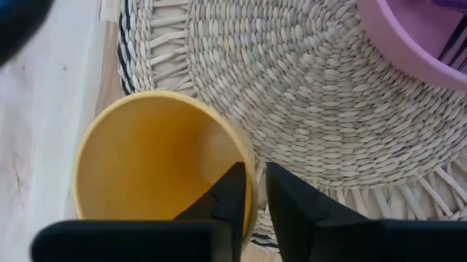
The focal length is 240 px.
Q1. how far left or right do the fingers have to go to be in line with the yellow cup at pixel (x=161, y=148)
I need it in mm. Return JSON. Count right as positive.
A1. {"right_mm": -57}

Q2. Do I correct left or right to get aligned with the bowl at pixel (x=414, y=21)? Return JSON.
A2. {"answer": "right"}

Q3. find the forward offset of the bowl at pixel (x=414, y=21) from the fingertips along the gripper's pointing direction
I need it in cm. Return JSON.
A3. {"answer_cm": 8.6}

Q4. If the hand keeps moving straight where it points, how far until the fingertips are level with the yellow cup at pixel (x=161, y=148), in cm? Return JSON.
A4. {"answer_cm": 4.2}

